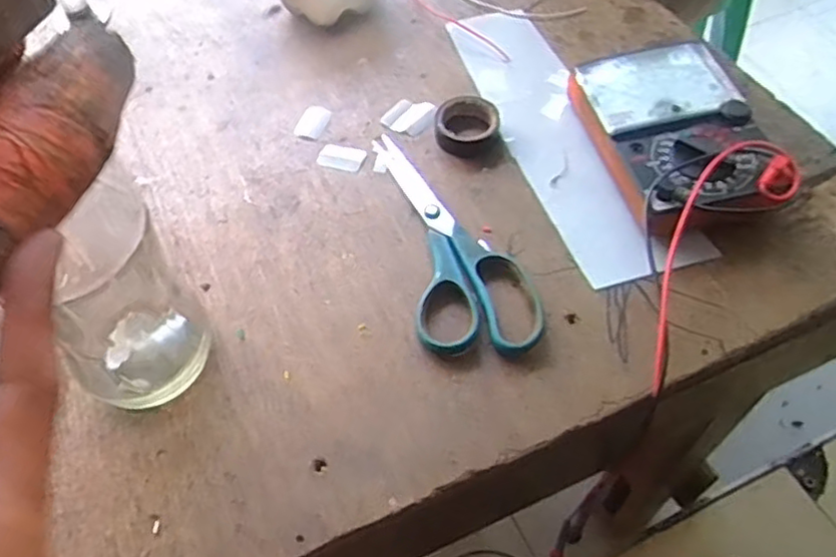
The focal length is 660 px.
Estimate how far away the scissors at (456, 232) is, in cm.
45.0
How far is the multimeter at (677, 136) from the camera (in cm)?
46.7
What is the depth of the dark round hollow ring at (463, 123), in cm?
50.2
